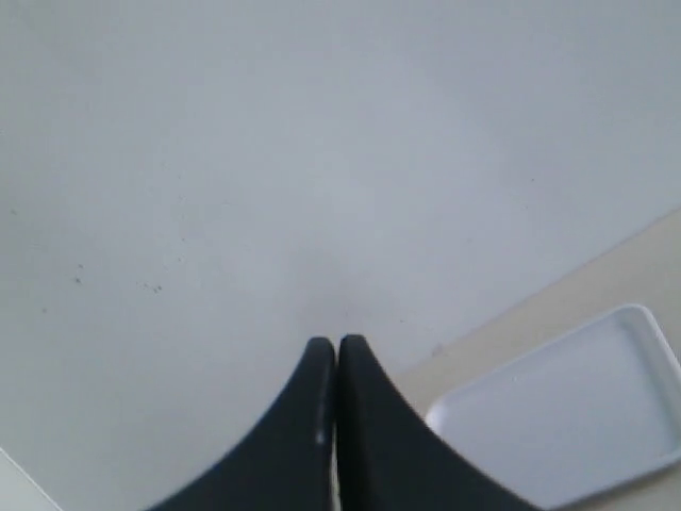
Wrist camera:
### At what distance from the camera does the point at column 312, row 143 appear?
0.654 metres

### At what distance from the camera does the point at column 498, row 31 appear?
0.566 metres

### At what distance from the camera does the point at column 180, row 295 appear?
0.784 metres

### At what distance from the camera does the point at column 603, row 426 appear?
0.429 metres

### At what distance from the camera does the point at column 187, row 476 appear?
0.922 metres

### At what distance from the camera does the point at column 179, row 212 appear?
0.730 metres

